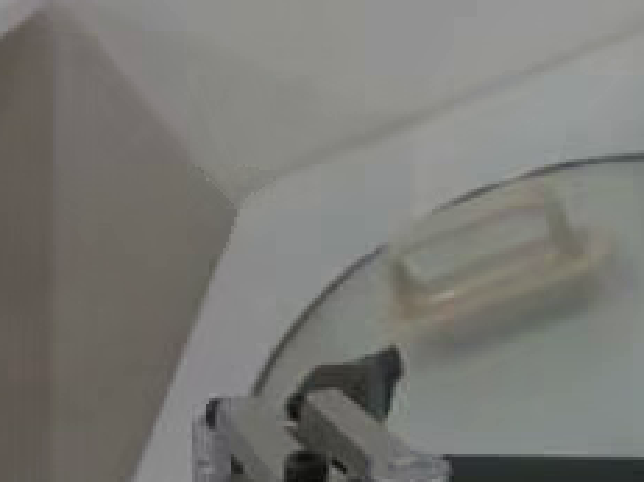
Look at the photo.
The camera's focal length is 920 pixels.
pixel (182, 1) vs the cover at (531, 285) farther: pixel (182, 1)
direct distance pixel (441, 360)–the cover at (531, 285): 0.057m
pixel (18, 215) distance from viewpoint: 0.796m
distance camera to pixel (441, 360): 0.435m
